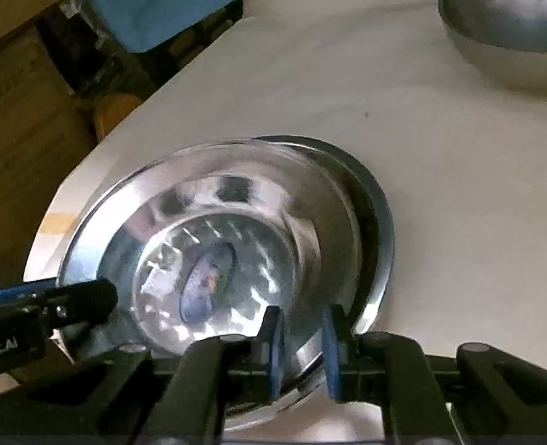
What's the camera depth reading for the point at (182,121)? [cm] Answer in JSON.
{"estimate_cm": 36}
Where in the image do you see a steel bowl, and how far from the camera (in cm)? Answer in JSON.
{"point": [537, 26], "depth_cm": 25}
